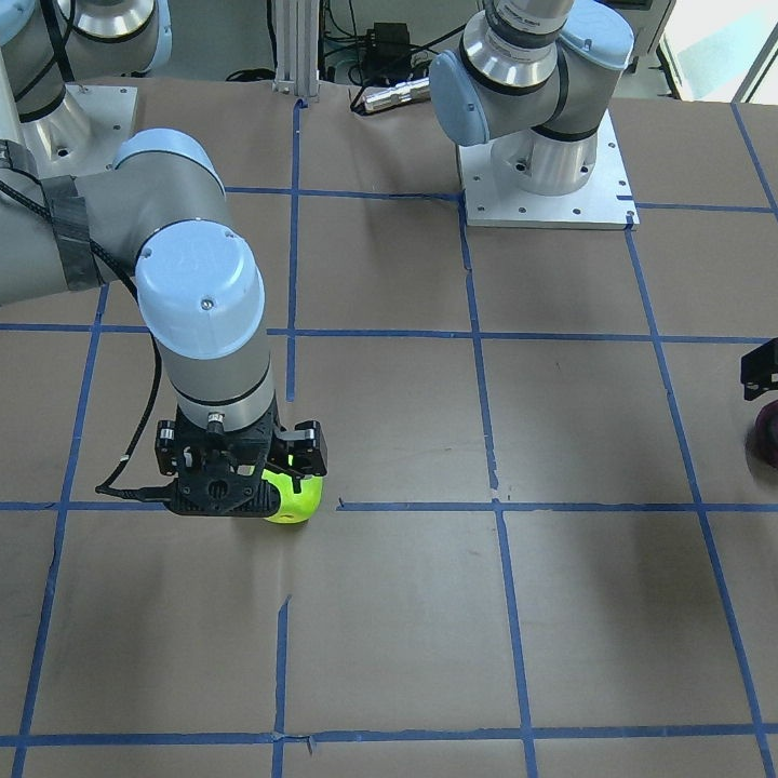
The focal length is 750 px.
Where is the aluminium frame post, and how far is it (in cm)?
(297, 23), 109.0 cm
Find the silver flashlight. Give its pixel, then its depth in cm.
(413, 90), 115.3 cm
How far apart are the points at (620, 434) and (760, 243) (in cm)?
41.4
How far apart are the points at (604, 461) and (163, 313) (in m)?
0.625
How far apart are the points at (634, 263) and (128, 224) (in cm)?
77.4
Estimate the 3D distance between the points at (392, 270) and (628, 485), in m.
0.413
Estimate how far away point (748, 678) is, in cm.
78.3
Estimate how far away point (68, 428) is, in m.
0.890
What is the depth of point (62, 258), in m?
0.510
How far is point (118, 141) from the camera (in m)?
1.109
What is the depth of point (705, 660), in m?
0.793
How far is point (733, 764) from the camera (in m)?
0.744
